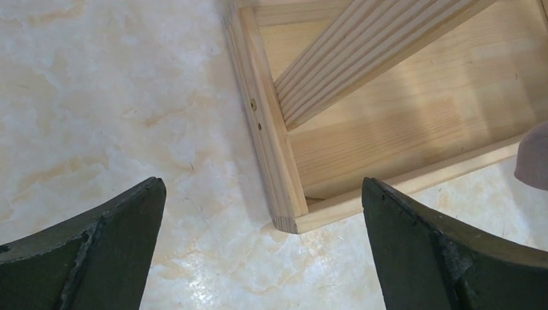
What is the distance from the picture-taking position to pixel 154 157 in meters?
0.331

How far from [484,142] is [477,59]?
0.123 metres

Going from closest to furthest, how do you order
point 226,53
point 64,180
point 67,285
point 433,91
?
point 67,285, point 64,180, point 226,53, point 433,91

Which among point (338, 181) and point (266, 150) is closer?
point (266, 150)

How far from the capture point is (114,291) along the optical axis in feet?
0.326

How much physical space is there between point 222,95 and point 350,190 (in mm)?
180

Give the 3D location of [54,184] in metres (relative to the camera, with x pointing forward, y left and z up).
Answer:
(0.297, 0.195, -0.027)

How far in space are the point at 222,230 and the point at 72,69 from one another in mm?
211

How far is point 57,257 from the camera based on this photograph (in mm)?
71

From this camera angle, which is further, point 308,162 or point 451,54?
point 451,54

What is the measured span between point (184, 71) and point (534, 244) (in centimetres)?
53.2

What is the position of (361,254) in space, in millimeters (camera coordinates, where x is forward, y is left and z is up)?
(401, -99, -113)

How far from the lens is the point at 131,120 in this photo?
32.7cm

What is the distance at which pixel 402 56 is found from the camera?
192 mm

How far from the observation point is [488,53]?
0.514 meters

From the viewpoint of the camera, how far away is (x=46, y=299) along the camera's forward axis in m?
0.067

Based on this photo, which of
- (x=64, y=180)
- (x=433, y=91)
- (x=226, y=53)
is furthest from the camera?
(x=433, y=91)

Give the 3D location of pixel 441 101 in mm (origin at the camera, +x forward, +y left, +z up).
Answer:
(468, -224, 73)

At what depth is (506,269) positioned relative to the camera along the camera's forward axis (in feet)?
0.210

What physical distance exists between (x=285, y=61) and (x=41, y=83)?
24.4cm

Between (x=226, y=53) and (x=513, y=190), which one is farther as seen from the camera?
(x=513, y=190)

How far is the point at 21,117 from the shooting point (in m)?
0.294

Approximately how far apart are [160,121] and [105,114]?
0.051 m
